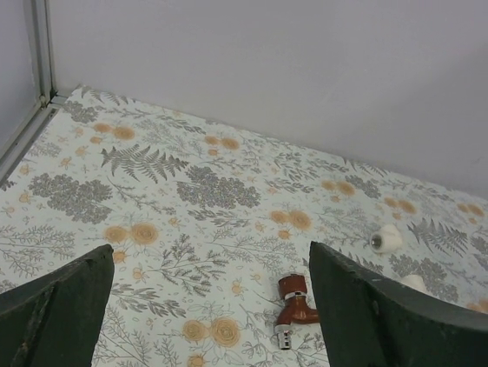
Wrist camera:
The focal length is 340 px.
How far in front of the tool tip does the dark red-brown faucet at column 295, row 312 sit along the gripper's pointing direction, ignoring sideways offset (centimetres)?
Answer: about 10.8 centimetres
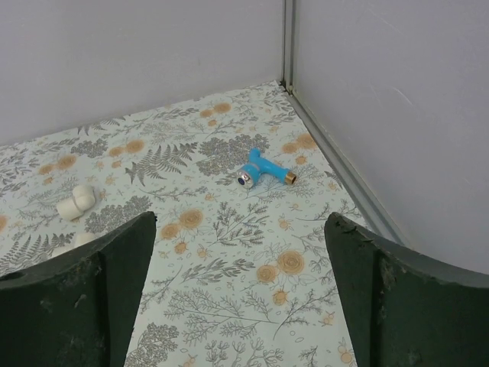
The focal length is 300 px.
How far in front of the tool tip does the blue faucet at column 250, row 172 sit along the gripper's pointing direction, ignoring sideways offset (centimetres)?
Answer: about 26.5 centimetres
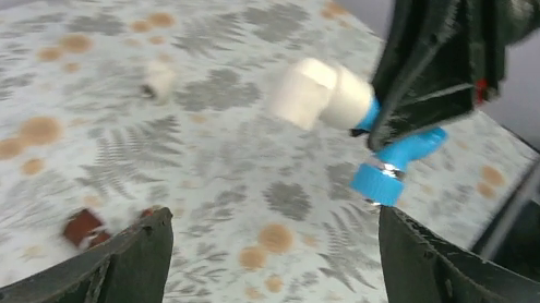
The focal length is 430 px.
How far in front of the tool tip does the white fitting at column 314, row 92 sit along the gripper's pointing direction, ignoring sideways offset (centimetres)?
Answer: about 11.9 centimetres
